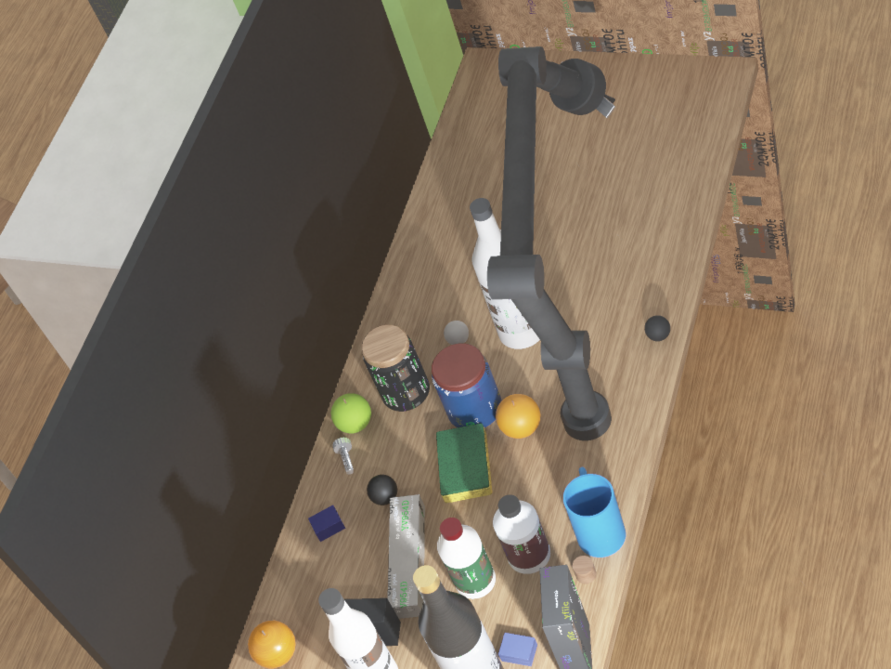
<question>Estimate the real-world distance between the surface at (677, 410) and the cylinder at (584, 570).
a. 1.1 m
b. 1.6 m</question>
<answer>a</answer>
<question>Guess how far the box at (564, 619) is from the lens.
a. 2.1 m
b. 1.1 m</question>
<answer>a</answer>
<question>what depth is the cylinder at (584, 570) at
a. 0.5 m
b. 4.7 m
c. 1.1 m
d. 2.3 m</question>
<answer>d</answer>
